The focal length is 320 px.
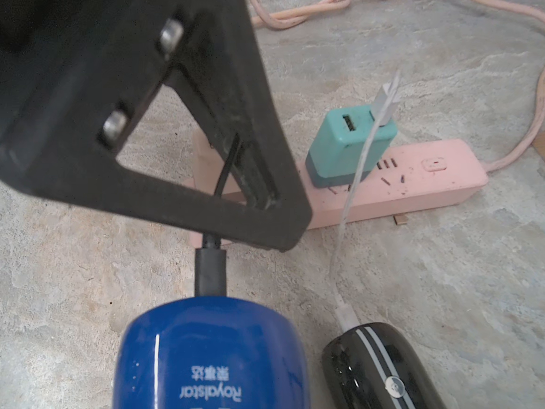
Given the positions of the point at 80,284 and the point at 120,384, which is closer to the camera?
the point at 120,384

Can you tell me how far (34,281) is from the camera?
193 millimetres

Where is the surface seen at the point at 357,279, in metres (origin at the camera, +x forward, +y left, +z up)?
(0.247, -0.060, -0.054)

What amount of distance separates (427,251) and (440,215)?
37mm

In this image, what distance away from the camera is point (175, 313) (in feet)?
0.253

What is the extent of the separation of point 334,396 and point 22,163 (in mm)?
193

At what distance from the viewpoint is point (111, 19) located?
0.206 ft

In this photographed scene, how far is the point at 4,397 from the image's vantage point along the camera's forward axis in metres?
0.153

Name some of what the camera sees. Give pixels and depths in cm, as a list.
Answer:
- blue electric shaver (211, 390): 6.9 cm
- black plug (211, 269): 9.2 cm

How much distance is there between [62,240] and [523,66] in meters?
0.486

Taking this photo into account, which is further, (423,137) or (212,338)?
(423,137)

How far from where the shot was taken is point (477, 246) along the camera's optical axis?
284mm

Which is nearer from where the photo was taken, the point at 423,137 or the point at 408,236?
the point at 408,236

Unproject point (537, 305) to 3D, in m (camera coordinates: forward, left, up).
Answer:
(0.265, -0.187, -0.071)

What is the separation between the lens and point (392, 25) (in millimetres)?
423

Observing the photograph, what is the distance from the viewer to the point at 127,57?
2.60 inches

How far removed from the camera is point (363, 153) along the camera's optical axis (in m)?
0.218
